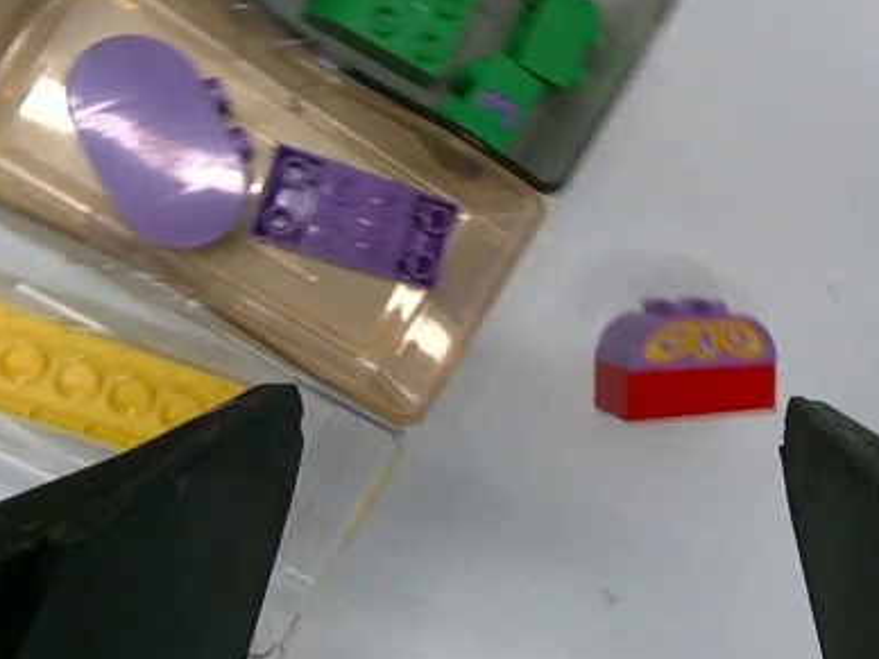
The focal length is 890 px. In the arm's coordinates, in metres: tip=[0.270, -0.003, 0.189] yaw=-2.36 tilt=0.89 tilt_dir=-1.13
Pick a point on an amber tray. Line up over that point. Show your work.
Amber tray: pixel (465, 318)
Where the gripper would land: (365, 330)
Offset right in the picture: about 0.021 m
Offset up in the picture: about 0.007 m
Picture right, in the arm's axes = (cos(yaw), sin(yaw)) = (cos(-2.36), sin(-2.36)) = (-0.710, -0.704)
Picture up, in the arm's axes = (-sin(yaw), cos(yaw)) = (0.704, -0.710)
Move = offset right * picture right + offset up * picture up = 0.021 * (-0.710, -0.704) + 0.007 * (0.704, -0.710) = (-0.010, -0.020) m
Goal = tip + move = (0.270, -0.003) + (-0.010, -0.020) = (0.260, -0.023) m
Distance to move = sqrt((-0.010)^2 + (-0.020)^2) = 0.022 m
Lined up before moving (within 0.02 m)? 0.022 >= 0.02, so no
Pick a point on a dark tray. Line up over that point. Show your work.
Dark tray: pixel (608, 55)
Where the gripper would land: (365, 330)
Offset right in the picture: about 0.072 m
Offset up in the picture: about 0.092 m
Picture right, in the arm's axes = (cos(yaw), sin(yaw)) = (cos(-2.36), sin(-2.36)) = (-0.710, -0.704)
Picture up, in the arm's axes = (-sin(yaw), cos(yaw)) = (0.704, -0.710)
Move = offset right * picture right + offset up * picture up = 0.072 * (-0.710, -0.704) + 0.092 * (0.704, -0.710) = (0.014, -0.116) m
Goal = tip + move = (0.270, -0.003) + (0.014, -0.116) = (0.284, -0.119) m
Distance to move = sqrt(0.014^2 + (-0.116)^2) = 0.117 m
Lined up before moving (within 0.02 m)? 0.117 >= 0.02, so no
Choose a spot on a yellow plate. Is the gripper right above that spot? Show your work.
Yellow plate: pixel (41, 361)
Where the gripper would land: (365, 330)
Offset right in the picture: about -0.099 m
Offset up in the picture: about -0.006 m
Picture right, in the arm's axes = (cos(yaw), sin(yaw)) = (cos(-2.36), sin(-2.36)) = (-0.710, -0.704)
Picture up, in the arm's axes = (-sin(yaw), cos(yaw)) = (0.704, -0.710)
Move = offset right * picture right + offset up * picture up = -0.099 * (-0.710, -0.704) + (-0.006) * (0.704, -0.710) = (0.066, 0.074) m
Goal = tip + move = (0.270, -0.003) + (0.066, 0.074) = (0.336, 0.071) m
Distance to move = sqrt(0.066^2 + 0.074^2) = 0.099 m
Lined up (within 0.02 m)? 0.099 >= 0.02, so no
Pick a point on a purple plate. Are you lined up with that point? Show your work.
Purple plate: pixel (354, 214)
Where the gripper would land: (365, 330)
Offset right in the picture: about -0.007 m
Offset up in the picture: about 0.040 m
Picture right, in the arm's axes = (cos(yaw), sin(yaw)) = (cos(-2.36), sin(-2.36)) = (-0.710, -0.704)
Picture up, in the arm's axes = (-sin(yaw), cos(yaw)) = (0.704, -0.710)
Move = offset right * picture right + offset up * picture up = -0.007 * (-0.710, -0.704) + 0.040 * (0.704, -0.710) = (0.033, -0.023) m
Goal = tip + move = (0.270, -0.003) + (0.033, -0.023) = (0.303, -0.026) m
Distance to move = sqrt(0.033^2 + (-0.023)^2) = 0.040 m
Lined up (within 0.02 m)? 0.040 >= 0.02, so no
